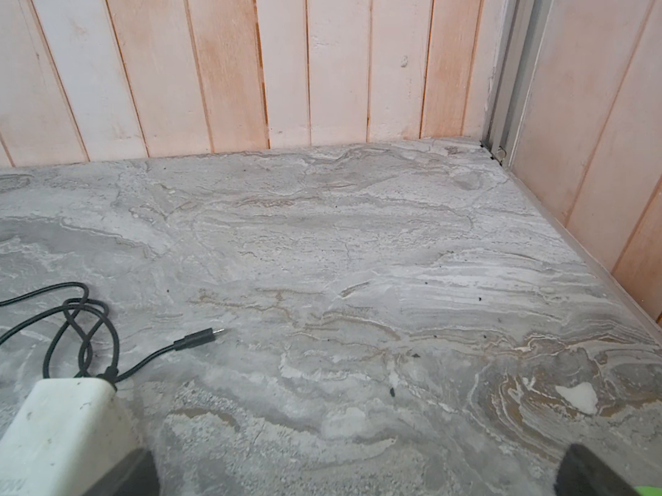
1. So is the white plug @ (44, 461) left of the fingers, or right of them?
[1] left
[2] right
[1] left
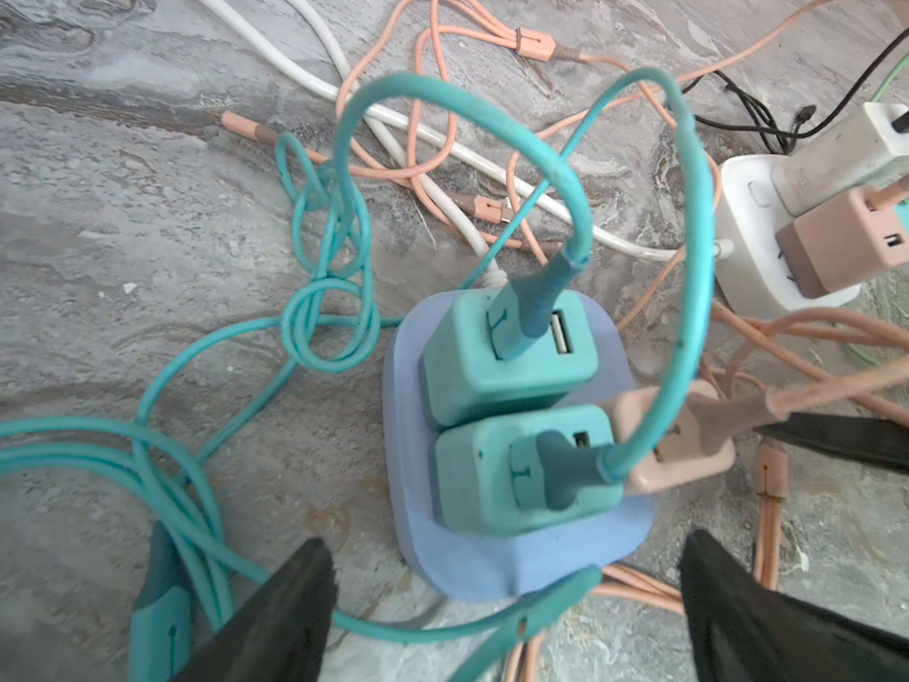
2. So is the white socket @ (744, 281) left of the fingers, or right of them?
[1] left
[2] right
[2] right
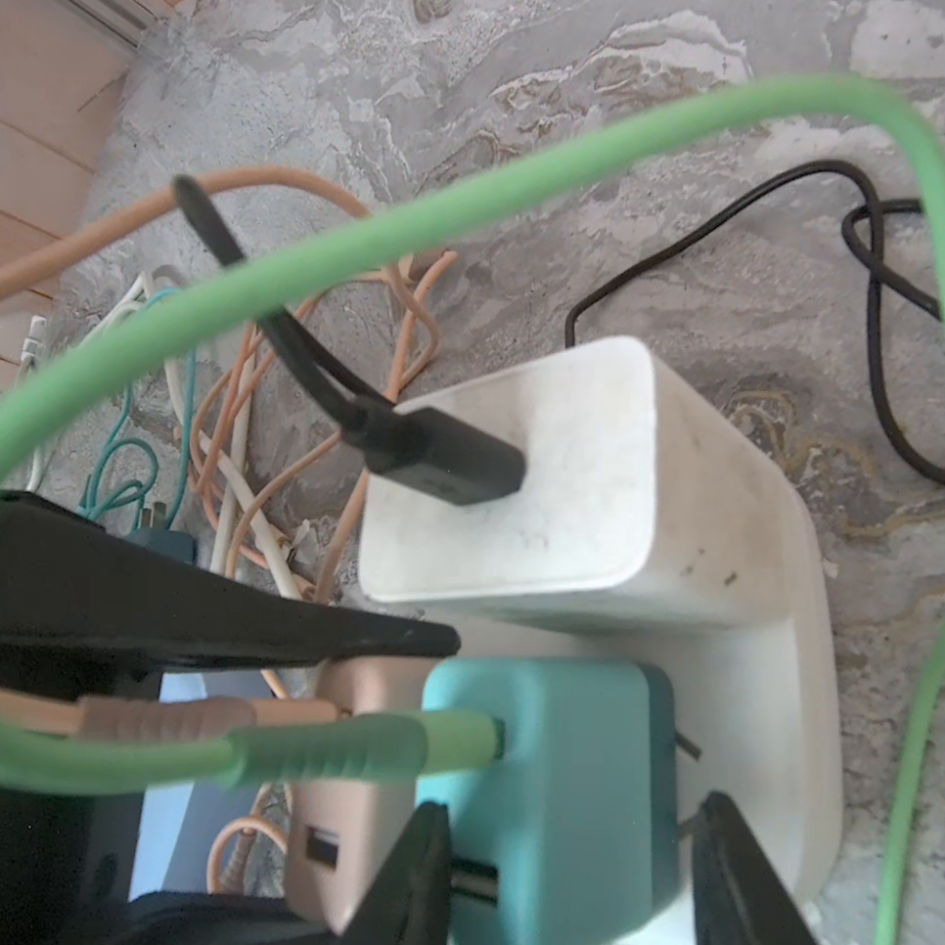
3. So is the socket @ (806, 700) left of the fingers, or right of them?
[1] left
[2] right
[2] right
